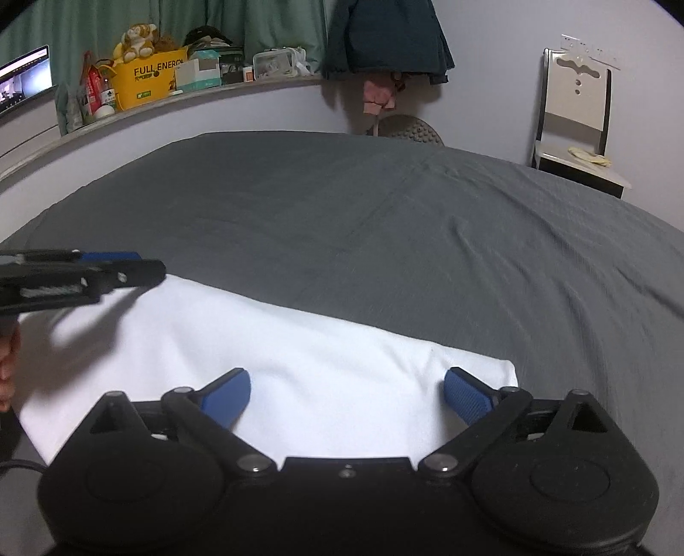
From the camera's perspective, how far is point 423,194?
37.5 centimetres

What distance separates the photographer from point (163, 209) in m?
0.37

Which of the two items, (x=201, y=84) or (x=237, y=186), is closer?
(x=237, y=186)

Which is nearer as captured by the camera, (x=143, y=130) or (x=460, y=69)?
(x=143, y=130)

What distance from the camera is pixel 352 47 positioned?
102.7 centimetres

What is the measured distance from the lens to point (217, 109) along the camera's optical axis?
2.761 ft

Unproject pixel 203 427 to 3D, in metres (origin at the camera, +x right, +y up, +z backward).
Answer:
(-0.038, -0.032, -0.070)

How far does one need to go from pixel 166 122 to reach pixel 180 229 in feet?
2.19

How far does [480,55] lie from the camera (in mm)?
1128

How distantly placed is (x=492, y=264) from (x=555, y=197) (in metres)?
0.25

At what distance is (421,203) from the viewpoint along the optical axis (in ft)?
1.16

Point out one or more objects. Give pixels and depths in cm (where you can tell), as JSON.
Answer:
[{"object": "white garment", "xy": [273, 364]}, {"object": "yellow box", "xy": [147, 78], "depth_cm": 79.5}, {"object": "ledge", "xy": [193, 99], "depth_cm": 74.4}, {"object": "plush toy", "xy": [136, 39]}]

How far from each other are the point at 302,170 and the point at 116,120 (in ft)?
1.94

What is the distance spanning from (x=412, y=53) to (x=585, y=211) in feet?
3.61

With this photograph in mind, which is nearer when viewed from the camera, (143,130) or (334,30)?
(143,130)

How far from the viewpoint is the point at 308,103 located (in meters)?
1.22

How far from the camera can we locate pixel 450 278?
249mm

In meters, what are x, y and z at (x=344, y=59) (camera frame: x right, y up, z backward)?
(-0.036, 1.024, -1.088)
